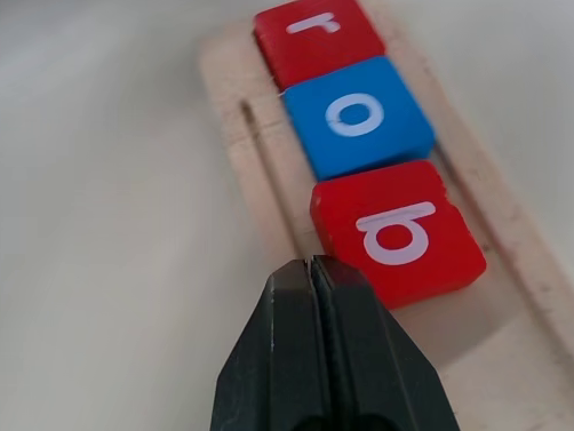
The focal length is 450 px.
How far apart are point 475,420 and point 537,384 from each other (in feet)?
0.05

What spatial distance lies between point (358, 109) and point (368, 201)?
0.03 metres

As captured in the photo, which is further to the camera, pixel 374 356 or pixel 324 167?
pixel 324 167

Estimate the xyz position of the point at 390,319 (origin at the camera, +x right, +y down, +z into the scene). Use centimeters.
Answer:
(1.7, 1.7, 7.2)

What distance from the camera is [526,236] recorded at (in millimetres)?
109

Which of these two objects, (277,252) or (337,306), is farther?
(277,252)

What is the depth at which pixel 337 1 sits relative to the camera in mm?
139

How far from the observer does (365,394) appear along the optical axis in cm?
5.7

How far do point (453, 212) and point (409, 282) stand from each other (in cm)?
2.0

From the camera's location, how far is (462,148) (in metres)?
0.12

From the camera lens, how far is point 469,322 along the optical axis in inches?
4.04

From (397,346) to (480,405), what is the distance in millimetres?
44

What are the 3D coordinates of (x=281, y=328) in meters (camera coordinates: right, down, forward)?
(-0.001, 0.017, 0.067)

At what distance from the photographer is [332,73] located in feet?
0.41

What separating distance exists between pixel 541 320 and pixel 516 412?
0.070ft

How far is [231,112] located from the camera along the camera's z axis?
132 mm

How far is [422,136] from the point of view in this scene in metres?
0.11

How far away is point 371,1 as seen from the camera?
0.490ft

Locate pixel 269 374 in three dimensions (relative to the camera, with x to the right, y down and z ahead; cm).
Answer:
(-0.2, 2.2, 6.0)

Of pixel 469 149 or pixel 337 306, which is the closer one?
pixel 337 306
